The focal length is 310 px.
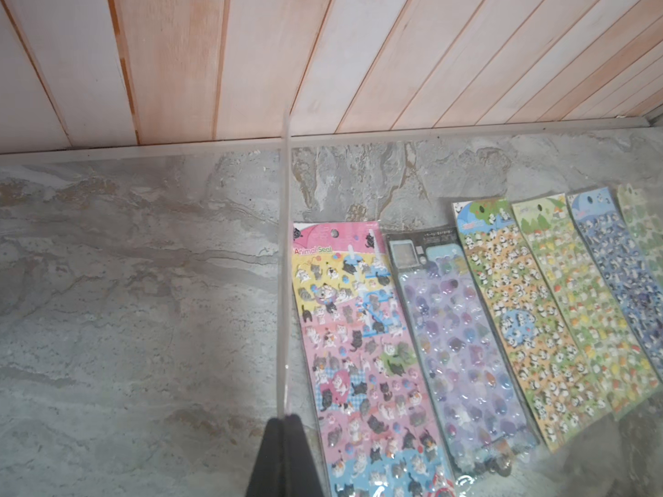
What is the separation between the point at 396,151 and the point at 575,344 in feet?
0.844

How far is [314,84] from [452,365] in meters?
0.251

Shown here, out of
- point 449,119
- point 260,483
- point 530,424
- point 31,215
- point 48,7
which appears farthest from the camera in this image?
point 449,119

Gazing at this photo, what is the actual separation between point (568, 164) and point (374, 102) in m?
0.317

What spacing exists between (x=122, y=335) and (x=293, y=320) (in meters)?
0.116

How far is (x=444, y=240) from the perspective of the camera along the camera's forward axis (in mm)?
324

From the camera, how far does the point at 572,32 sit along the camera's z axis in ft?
1.176

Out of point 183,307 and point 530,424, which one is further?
point 530,424

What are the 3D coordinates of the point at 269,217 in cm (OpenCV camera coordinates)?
(-5.4, -2.4, 25.2)

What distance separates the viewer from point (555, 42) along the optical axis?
1.182 ft

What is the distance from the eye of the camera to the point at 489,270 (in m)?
0.332

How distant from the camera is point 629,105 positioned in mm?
598

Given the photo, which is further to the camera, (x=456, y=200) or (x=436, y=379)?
(x=456, y=200)

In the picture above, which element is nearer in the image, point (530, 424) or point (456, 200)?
point (530, 424)

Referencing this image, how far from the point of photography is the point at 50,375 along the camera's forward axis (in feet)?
0.508

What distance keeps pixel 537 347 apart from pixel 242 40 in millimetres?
358

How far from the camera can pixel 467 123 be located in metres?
0.423

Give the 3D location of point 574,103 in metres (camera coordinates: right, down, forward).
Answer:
(0.342, -0.195, 0.506)

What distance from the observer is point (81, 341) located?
0.167 meters

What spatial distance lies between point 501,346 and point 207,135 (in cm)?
32.2

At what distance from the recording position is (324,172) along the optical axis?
0.293 m

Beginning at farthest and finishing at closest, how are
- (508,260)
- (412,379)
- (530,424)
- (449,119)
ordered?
1. (449,119)
2. (508,260)
3. (530,424)
4. (412,379)

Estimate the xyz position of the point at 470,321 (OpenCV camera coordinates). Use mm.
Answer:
(122, 62, 301)
